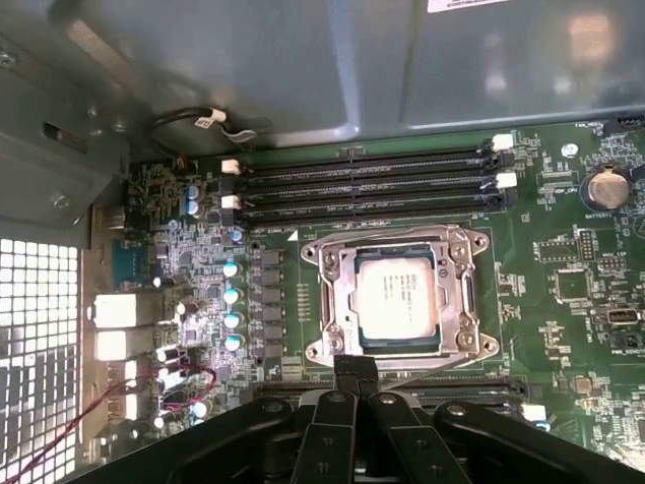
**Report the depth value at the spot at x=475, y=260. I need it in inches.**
Depth: 8.5 in.

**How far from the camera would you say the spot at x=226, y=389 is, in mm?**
About 228 mm from the camera.

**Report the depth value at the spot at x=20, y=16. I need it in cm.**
Roughly 12.1 cm from the viewpoint.

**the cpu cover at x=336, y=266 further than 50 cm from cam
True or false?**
false

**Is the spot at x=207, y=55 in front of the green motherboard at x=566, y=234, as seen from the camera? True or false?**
true

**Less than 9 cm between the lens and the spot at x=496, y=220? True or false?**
false

